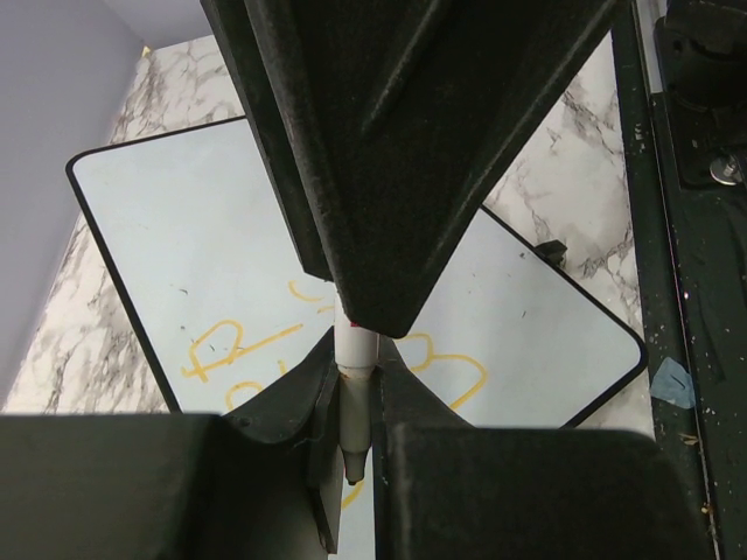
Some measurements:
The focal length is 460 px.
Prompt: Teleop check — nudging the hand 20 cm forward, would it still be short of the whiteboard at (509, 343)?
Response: no

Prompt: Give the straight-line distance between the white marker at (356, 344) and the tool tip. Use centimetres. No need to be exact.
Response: roughly 5 cm

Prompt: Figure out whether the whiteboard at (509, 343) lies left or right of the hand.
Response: right

